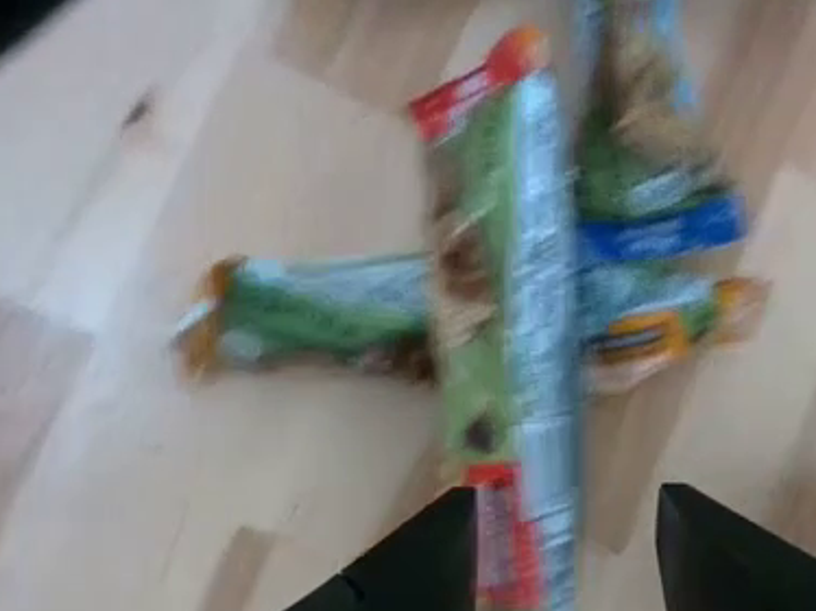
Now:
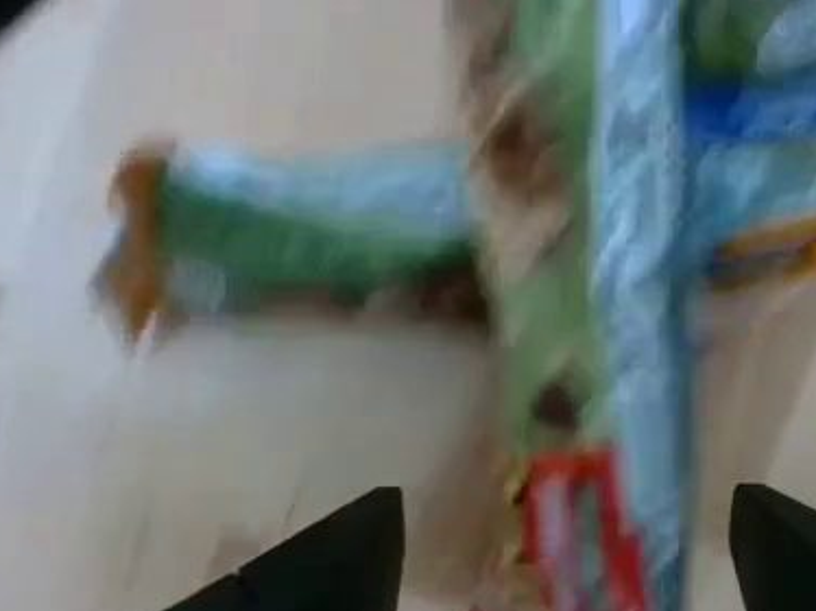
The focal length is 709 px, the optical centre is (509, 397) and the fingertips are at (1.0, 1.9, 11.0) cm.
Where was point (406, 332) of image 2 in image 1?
[379, 384]
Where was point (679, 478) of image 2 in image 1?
[571, 489]
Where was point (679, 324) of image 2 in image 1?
[574, 383]
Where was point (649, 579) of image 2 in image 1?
[541, 559]
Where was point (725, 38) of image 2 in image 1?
[609, 192]
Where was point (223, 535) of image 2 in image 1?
[237, 534]
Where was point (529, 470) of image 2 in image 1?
[461, 481]
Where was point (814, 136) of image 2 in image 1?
[672, 262]
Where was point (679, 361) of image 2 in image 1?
[572, 408]
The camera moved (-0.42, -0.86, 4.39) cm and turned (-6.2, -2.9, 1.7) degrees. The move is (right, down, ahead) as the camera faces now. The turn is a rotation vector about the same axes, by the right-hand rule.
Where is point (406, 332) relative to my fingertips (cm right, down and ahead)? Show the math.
In image 1: (379, 384)
Lens distortion: small
Without the rotation = (379, 384) rotated by (6.2, 2.9, -1.7) degrees = (414, 311)
Shift in y = 311 - 332 = -21 px
Pixels from centre = 311 - 397 = -86 px
Depth = (focal length * move down - pixels from centre * move ahead) / shift = (709 * (-0.86) - (-86) * 4.39) / (-21) = (-609.74 - (-377.54)) / (-21) = -232.2 / (-21) = 11.1 cm
Right of the camera = (x - centre x) * depth / focal length = (406 - 509) * 11.1 / 709 = -1.6 cm
Down from the camera = (y - centre y) * depth / focal length = (332 - 397) * 11.1 / 709 = -1.0 cm
Offset = (right, down, depth) - fingertips = (-1.6, -1.0, 11.1) - (1.0, 1.9, 11.0) = (-2.6, -2.9, 0.1) cm
Would closing now pinch that exact spot? no
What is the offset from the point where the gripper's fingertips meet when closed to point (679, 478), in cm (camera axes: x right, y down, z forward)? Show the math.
In image 1: (571, 489)
Lens distortion: small
Without the rotation = (571, 489) rotated by (6.2, 2.9, -1.7) degrees = (608, 410)
Shift in x = 608 - 679 = -71 px
Pixels from centre = 608 - 509 = 99 px
Depth = (focal length * move right - pixels from centre * move ahead) / shift = (709 * (-0.42) - 99 * 4.39) / (-71) = (-297.78 - 434.61) / (-71) = -732.39 / (-71) = 10.3 cm
Right of the camera = (x - centre x) * depth / focal length = (679 - 509) * 10.3 / 709 = 2.5 cm
Down from the camera = (y - centre y) * depth / focal length = (478 - 397) * 10.3 / 709 = 1.2 cm
Offset = (right, down, depth) - fingertips = (2.5, 1.2, 10.3) - (1.0, 1.9, 11.0) = (1.5, -0.7, -0.7) cm
Would closing now pinch that exact spot? yes
